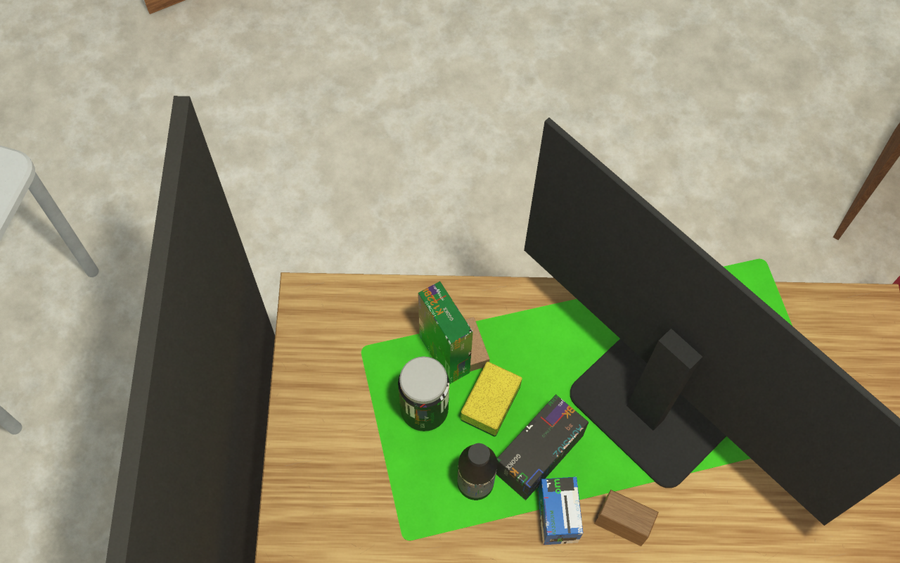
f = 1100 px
- Estimate, in the real 3D scene, the distance from the box at column 560, row 511 to the monitor at column 697, row 348. Measure in feet. A rough figure will do. Write numbers in words.
- one foot
- How far from the camera would you say the jar at column 424, row 393 is (feet)? A rough figure will do. Write numbers in words.
- five feet
- Compute the depth of the box at column 560, row 511 in camera coordinates. Measure in feet. A rough figure will do. Write numbers in words.
- five feet
- Tell me the distance from the viewpoint to the spot at column 81, row 427. Measure in feet. A rough figure will do. Write numbers in words.
- eight feet
- Find the depth of the spot at column 617, row 407. Measure in feet. A rough figure will do. Write numbers in words.
- six feet
- Give me the range from the camera to the monitor at column 697, row 348. Measure in feet. A rough figure will do. Write numbers in words.
- five feet
